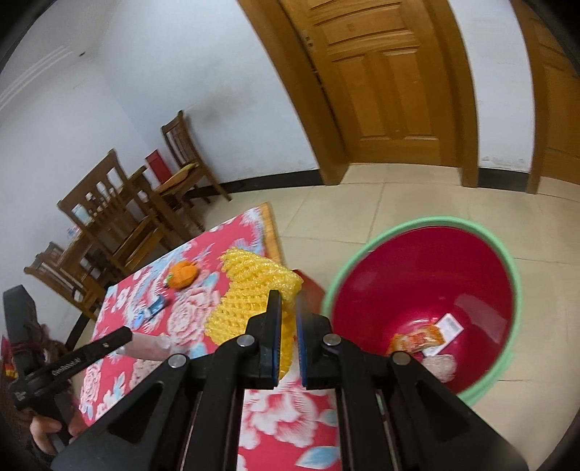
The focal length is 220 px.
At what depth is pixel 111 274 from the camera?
1.17 m

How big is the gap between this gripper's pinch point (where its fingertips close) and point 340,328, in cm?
17.1

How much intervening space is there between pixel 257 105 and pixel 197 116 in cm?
60.8

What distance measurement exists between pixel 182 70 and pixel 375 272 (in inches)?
72.45

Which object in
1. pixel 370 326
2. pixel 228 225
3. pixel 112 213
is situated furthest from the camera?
pixel 112 213

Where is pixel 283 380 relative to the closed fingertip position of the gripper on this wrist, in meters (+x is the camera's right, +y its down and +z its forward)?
(-0.006, 0.102, 0.059)

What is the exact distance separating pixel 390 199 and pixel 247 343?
1.23 meters

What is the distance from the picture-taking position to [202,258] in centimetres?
40.6

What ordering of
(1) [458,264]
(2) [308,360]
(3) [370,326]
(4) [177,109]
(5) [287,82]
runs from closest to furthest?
(2) [308,360] < (1) [458,264] < (3) [370,326] < (5) [287,82] < (4) [177,109]

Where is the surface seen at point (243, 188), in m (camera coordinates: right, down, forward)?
(-0.400, -0.461, 1.920)

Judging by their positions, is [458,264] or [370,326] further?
[370,326]

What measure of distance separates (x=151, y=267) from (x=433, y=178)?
140.4cm

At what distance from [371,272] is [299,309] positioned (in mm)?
241

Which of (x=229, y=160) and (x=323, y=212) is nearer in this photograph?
(x=323, y=212)

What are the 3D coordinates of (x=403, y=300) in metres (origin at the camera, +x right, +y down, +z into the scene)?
(0.214, 0.113, 0.365)

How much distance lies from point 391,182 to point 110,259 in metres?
1.68

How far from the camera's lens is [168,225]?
1387 millimetres

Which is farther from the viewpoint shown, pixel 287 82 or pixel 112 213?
pixel 287 82

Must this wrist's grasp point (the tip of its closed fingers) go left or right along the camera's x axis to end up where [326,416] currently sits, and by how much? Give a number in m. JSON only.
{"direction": "right", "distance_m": 0.033}

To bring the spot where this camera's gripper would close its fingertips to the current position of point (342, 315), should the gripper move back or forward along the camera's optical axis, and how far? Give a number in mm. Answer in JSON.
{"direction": "forward", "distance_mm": 149}

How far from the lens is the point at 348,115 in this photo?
1250 millimetres

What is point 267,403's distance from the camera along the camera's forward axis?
6.88 inches

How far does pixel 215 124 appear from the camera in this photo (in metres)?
1.49

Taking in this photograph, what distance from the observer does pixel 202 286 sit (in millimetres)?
346

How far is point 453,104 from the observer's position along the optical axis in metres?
0.79

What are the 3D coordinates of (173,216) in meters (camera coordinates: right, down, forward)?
(-0.791, -0.166, 1.398)

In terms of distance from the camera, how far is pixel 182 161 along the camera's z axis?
72.05 inches
